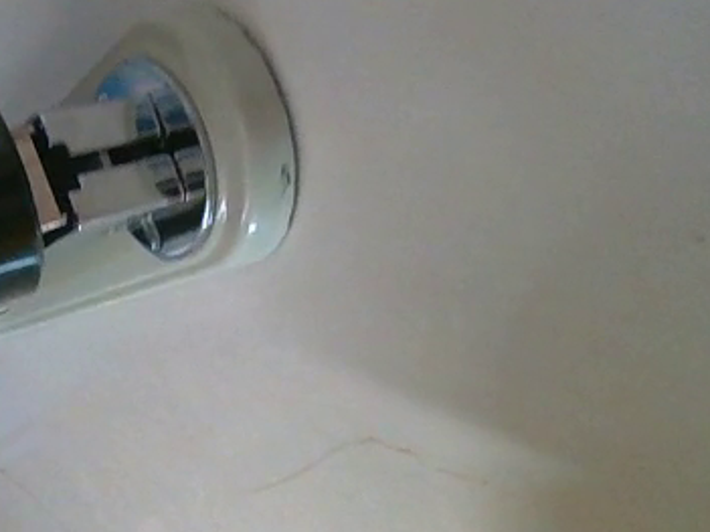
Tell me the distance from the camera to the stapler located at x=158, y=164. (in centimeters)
~9.7cm

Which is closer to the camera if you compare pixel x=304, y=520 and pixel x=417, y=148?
pixel x=417, y=148

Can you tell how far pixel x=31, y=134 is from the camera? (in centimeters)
~8.7cm

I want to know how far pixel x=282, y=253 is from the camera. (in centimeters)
~11.2cm

